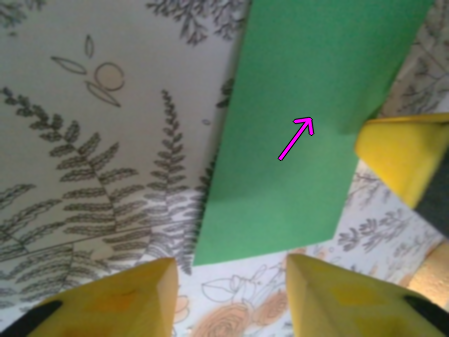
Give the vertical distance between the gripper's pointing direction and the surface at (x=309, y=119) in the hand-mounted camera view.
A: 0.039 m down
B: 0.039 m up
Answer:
B
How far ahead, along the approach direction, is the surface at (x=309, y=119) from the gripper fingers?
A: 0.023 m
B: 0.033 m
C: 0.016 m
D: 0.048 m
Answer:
D
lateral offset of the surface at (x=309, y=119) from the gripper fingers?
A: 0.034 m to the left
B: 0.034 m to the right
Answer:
B
